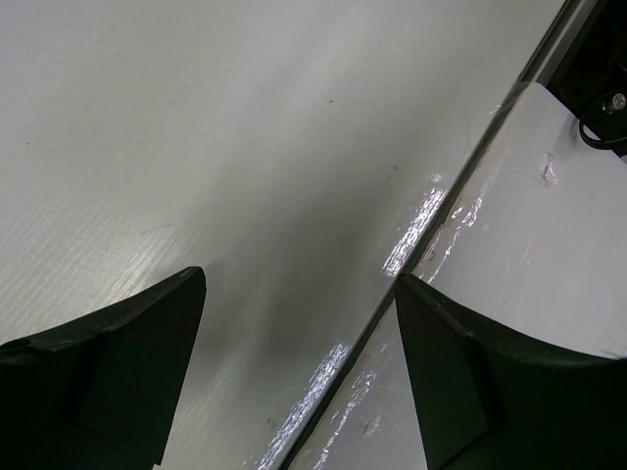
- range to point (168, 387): 11.5 centimeters
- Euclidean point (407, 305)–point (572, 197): 16.5 centimeters
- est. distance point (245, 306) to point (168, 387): 7.2 centimeters
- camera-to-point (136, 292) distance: 17.5 centimeters
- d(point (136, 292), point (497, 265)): 18.9 centimeters
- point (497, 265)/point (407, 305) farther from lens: Point (497, 265)
